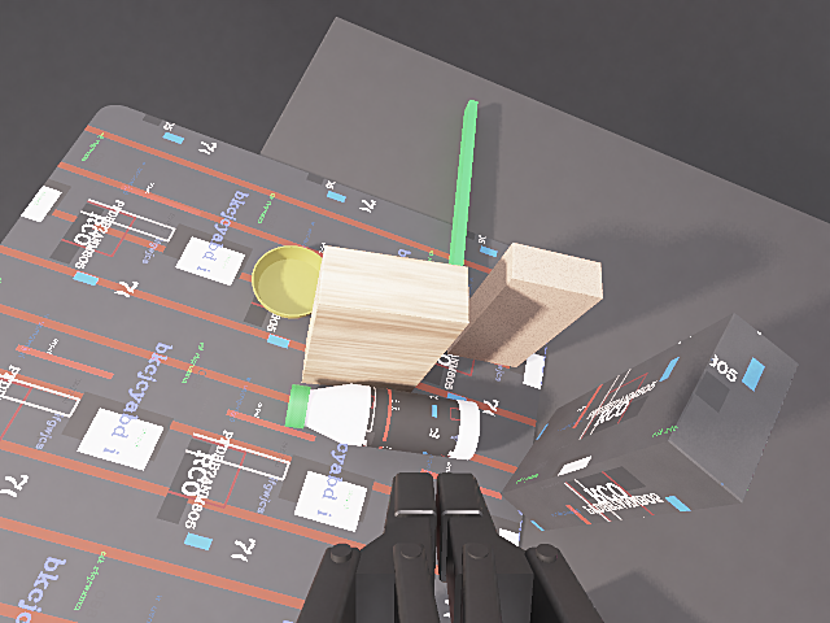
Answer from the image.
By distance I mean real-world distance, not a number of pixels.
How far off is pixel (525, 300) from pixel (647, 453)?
about 0.132 m
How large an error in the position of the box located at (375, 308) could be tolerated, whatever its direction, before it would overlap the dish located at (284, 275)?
about 0.013 m
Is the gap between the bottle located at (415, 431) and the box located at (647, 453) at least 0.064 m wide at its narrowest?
no
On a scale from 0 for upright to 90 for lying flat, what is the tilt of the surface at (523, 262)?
about 90 deg
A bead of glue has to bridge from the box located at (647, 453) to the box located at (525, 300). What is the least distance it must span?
about 0.049 m
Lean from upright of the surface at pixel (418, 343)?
about 0 deg
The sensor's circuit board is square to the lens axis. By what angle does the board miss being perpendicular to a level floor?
about 61 deg
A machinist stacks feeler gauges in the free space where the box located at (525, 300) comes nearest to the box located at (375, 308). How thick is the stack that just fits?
about 0.031 m
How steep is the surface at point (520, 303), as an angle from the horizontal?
about 90 deg
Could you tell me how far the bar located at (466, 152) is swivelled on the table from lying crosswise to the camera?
about 83 deg
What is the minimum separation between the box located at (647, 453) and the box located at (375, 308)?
about 0.103 m
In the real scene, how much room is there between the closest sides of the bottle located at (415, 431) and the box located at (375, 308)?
about 0.005 m
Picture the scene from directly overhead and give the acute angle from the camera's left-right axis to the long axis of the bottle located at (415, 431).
about 5 deg
